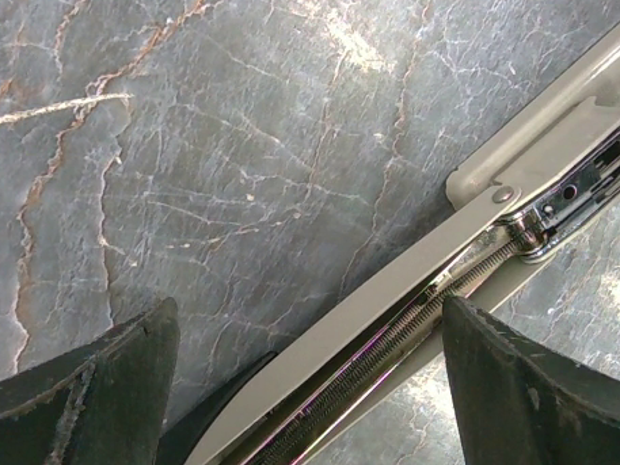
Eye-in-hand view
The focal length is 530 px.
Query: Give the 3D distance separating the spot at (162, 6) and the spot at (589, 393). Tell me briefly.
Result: Looks like 12.4cm.
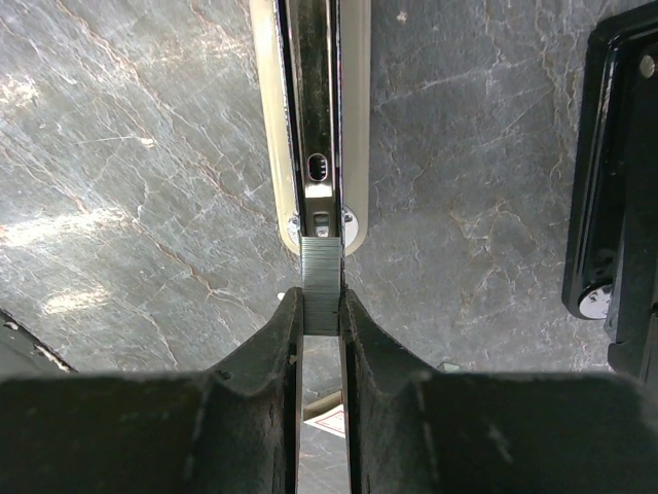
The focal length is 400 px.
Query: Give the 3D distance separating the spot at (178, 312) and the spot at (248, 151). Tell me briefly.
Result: Looks like 10.9cm.
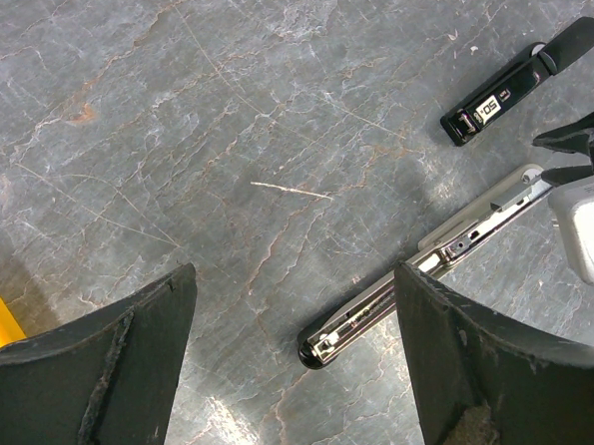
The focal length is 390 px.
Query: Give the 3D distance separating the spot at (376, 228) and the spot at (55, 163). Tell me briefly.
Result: Looks like 25.4cm.
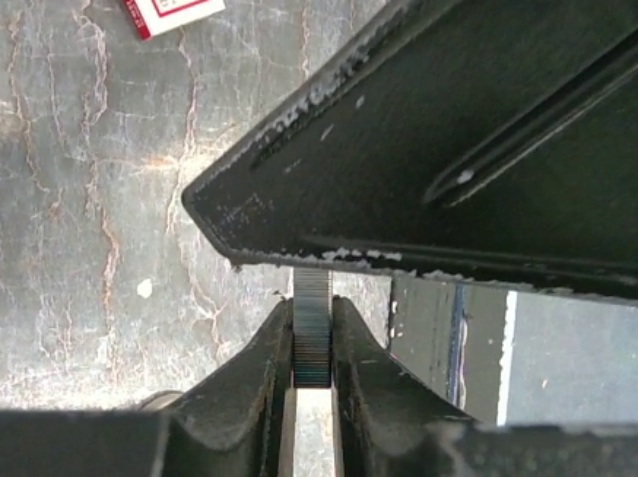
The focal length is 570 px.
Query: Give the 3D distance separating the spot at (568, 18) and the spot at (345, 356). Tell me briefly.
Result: Looks like 6.3cm.
